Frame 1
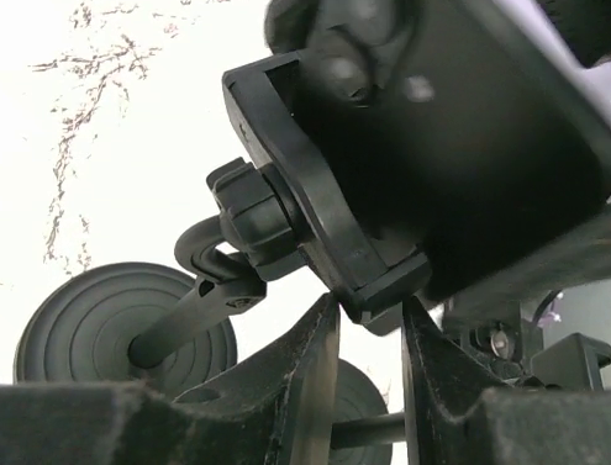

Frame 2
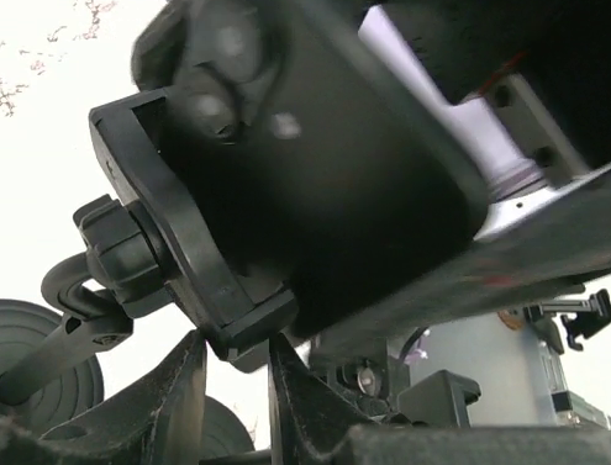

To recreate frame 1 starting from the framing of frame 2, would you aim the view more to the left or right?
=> left
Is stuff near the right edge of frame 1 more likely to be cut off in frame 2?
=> no
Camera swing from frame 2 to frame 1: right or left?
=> left
